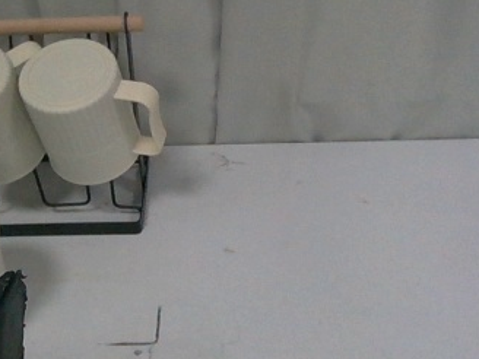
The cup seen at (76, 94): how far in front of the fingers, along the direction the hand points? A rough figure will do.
30 centimeters.
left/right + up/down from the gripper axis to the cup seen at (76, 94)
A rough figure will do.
9 centimeters to the left / 11 centimeters down.
